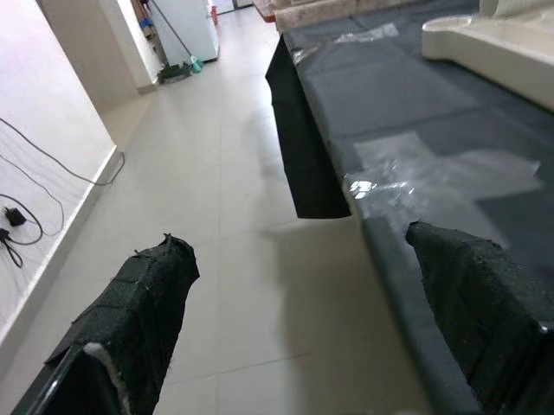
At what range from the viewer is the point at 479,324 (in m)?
0.072

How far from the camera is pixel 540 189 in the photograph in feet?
0.696

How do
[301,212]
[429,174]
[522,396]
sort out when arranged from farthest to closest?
[301,212]
[429,174]
[522,396]

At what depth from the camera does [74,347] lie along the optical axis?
0.191ft

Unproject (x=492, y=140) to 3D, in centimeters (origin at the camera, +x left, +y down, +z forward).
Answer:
(-15.9, -5.2, 26.5)

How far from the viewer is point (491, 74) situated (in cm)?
34.5

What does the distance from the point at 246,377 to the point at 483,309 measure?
89.1 centimetres

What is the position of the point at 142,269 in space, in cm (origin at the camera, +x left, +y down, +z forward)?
(3.1, 1.3, 7.9)

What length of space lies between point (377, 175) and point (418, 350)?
0.454 feet

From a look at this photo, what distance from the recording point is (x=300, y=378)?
83.4 cm

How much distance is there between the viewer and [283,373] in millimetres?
849

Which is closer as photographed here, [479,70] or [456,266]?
[456,266]

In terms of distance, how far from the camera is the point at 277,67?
2.538 feet

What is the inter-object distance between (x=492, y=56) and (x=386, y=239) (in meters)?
0.256

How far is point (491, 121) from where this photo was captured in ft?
0.944

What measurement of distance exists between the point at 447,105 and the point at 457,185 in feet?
0.427

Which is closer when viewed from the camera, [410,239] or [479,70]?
[410,239]

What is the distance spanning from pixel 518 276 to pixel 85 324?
0.080 m

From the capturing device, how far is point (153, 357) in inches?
2.97

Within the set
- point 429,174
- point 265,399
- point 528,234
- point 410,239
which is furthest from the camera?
point 265,399

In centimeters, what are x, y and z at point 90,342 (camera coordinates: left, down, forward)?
(3.2, 2.2, 5.9)

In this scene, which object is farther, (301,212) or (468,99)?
(301,212)

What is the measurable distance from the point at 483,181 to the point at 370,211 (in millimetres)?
76
